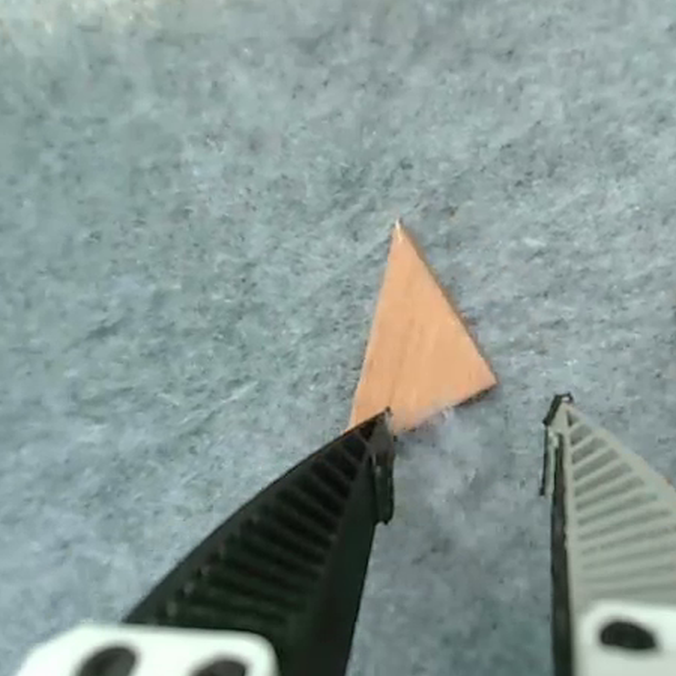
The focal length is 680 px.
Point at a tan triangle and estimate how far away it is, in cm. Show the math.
Pixel: (418, 341)
Endpoints: (373, 324), (479, 349)
Size in pixels = √((479 - 373)² + (349 - 324)²) = 109 px
True size ≈ 2.1 cm
Distance from the camera = focal length · true size / size in pixels = 680 · 2.1 / 109 = 13.1 cm
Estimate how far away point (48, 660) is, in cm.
7.1
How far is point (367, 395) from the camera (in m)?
0.134
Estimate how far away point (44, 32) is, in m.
0.118
